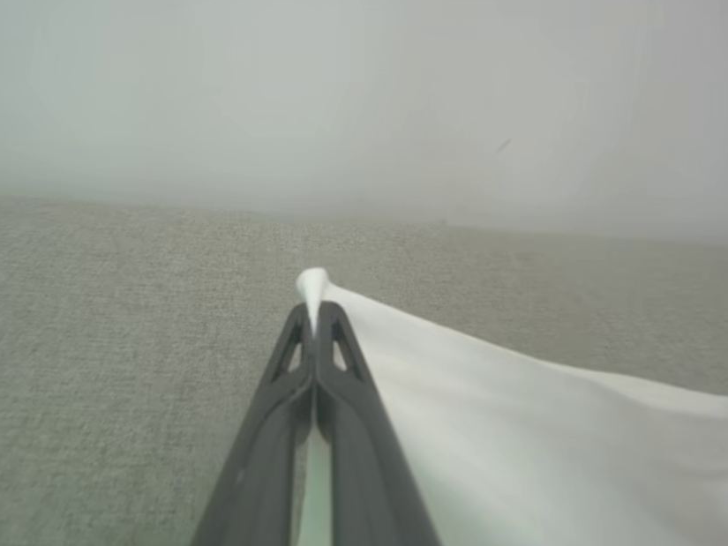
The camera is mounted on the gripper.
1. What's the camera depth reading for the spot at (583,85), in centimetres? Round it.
approx. 38 centimetres
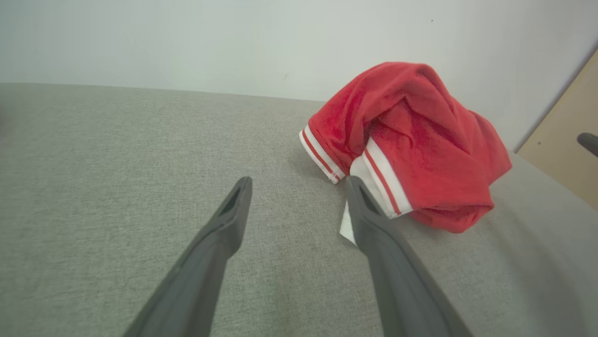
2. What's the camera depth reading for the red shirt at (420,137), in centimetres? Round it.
approx. 19 centimetres
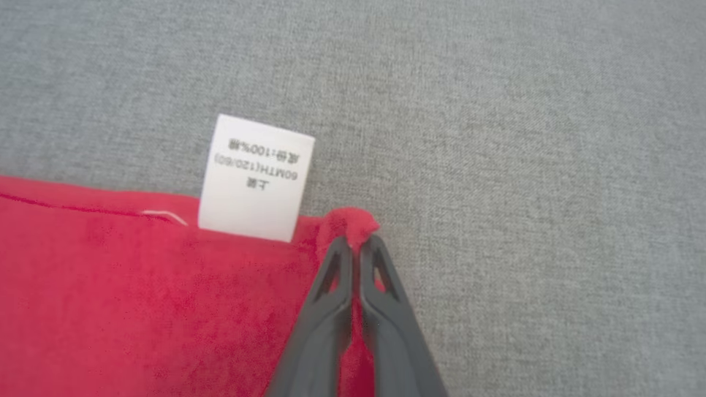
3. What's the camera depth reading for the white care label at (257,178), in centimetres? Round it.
approx. 10 centimetres
